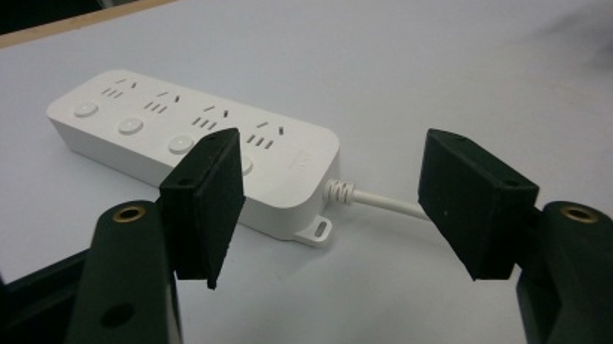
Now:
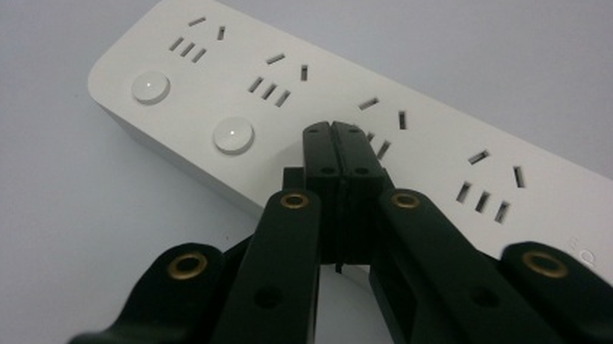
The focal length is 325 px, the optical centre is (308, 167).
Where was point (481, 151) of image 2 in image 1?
[264, 122]
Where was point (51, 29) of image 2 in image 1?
[25, 100]
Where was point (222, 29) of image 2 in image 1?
[135, 83]
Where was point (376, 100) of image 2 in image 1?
[213, 107]
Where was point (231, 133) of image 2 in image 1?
[129, 124]
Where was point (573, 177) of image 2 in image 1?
[308, 129]
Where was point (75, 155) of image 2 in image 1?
[27, 163]
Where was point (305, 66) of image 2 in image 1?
[178, 96]
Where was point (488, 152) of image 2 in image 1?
[267, 122]
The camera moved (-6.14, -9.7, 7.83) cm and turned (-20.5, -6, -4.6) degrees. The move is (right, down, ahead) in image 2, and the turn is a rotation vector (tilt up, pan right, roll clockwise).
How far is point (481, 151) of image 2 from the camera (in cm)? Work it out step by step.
Same point in image 1: (264, 122)
Lens distortion: small
With the camera's turn undone = (264, 122) rotated by (20.5, 6, 4.6) degrees = (305, -10)
Disparity in x = 305 - 481 = -176 px
Pixels from centre = 305 - 308 = -3 px
Depth = (focal length * move right - pixels from centre * move ahead) / disparity = (325 * (-6.14) - (-3) * 7.83) / (-176) = (-1995.5 - (-23.49)) / (-176) = -1972.01 / (-176) = 11.2 cm
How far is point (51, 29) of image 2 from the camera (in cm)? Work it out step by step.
Same point in image 1: (25, 100)
Lens distortion: small
With the camera's turn undone = (25, 100) rotated by (20.5, 6, 4.6) degrees = (53, -49)
Disparity in y = -49 - 29 = -78 px
Pixels from centre = -49 - 167 = -216 px
Depth = (focal length * move down - pixels from centre * move ahead) / disparity = (325 * (-9.7) - (-216) * 7.83) / (-78) = (-3152.5 - (-1691.28)) / (-78) = -1461.22 / (-78) = 18.7 cm
